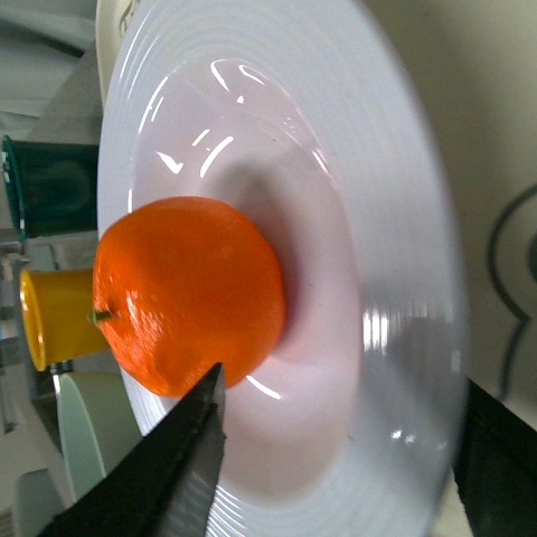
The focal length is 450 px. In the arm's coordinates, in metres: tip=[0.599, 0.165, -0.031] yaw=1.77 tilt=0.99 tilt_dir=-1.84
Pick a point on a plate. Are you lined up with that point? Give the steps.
Plate: at (246, 105)
Where the gripper would land, going straight down: (356, 364)
Gap right in the picture ≈ -0.062 m
Gap up in the picture ≈ 0.072 m
Picture right, in the arm's axes = (cos(yaw), sin(yaw)) = (cos(1.77), sin(1.77)) = (-0.198, 0.980)
Picture up, in the arm's axes = (-sin(yaw), cos(yaw)) = (-0.980, -0.198)
Move = gap right × picture right + gap up × picture up = -0.062 × (-0.198, 0.980) + 0.072 × (-0.980, -0.198) = (-0.058, -0.075) m
New position = tip + move = (0.599, 0.165) + (-0.058, -0.075) = (0.541, 0.090) m
Distance to move = √((-0.058)² + (-0.075)²) = 0.095 m
Lined up (within 0.02 m)? 0.095 ≥ 0.02, so no
